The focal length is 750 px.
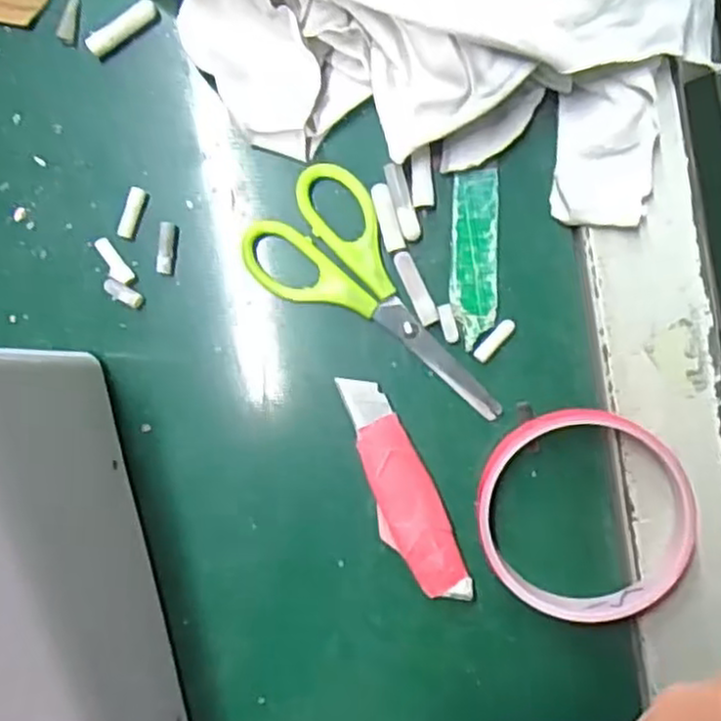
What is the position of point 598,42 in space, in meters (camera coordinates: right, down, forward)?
(0.091, -0.122, 0.286)

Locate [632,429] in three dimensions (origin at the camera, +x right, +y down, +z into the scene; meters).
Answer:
(0.110, 0.028, 0.301)

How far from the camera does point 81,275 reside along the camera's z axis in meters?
0.331

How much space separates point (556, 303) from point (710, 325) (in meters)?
0.063

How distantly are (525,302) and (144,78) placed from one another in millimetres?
195

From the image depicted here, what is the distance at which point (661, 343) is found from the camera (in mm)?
313

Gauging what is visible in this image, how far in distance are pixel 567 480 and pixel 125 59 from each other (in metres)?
0.268

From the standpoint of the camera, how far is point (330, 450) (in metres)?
0.324

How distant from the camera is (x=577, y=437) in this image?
31.7cm

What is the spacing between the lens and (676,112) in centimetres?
31.5

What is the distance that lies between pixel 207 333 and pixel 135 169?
8.0 centimetres

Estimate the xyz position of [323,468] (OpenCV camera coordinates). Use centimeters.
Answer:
(-1.6, 4.7, 32.3)

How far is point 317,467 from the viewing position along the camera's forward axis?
32.4cm

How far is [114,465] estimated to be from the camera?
1.022ft

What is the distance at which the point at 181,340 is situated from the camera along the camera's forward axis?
332 mm

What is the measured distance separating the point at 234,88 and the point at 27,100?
0.323ft

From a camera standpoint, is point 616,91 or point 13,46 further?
point 13,46

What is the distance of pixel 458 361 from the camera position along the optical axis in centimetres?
32.1

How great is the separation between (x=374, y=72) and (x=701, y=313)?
0.552 feet
